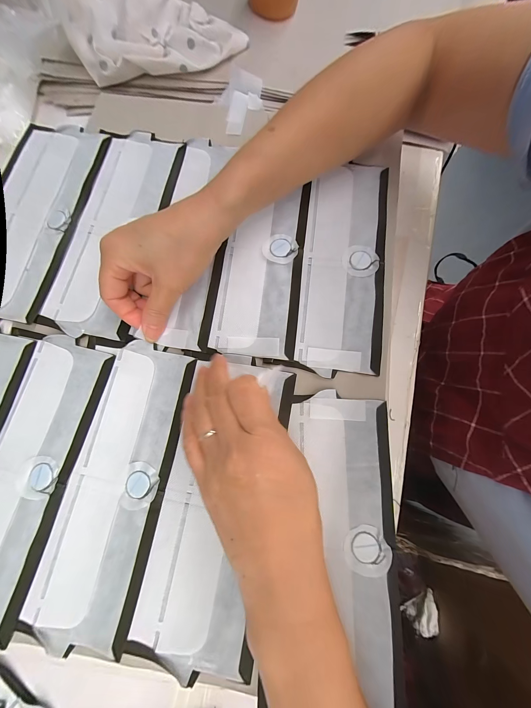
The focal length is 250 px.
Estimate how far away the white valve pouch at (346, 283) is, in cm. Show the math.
Endpoints: (351, 164), (342, 372)
Real span: about 21.0 cm
Span in the image = sqrt((351 - 342)^2 + (372 - 164)^2) = 208 px
Depth = focal length * real span / span in the image = 250 * 21.0 / 208 = 25.2 cm
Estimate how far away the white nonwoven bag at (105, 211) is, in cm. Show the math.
Endpoints: (139, 134), (75, 337)
Real span: about 22.5 cm
Span in the image = sqrt((139 - 75)^2 + (337 - 134)^2) = 213 px
Depth = focal length * real span / span in the image = 250 * 22.5 / 213 = 26.4 cm
